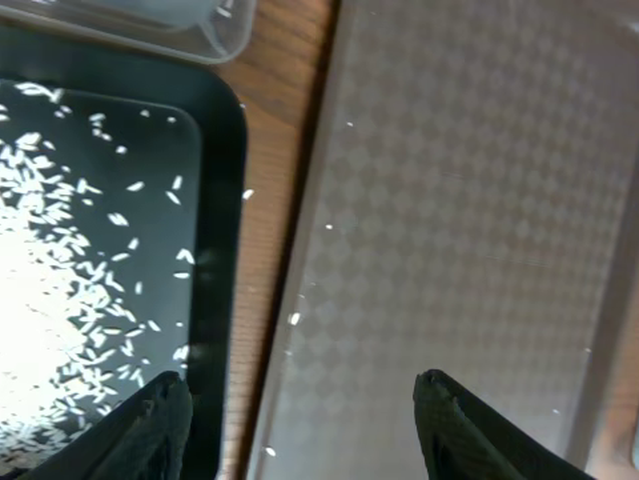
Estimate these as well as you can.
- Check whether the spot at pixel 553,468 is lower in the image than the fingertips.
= yes
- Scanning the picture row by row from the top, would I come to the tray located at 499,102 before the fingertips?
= yes
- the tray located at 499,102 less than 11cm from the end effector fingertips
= no
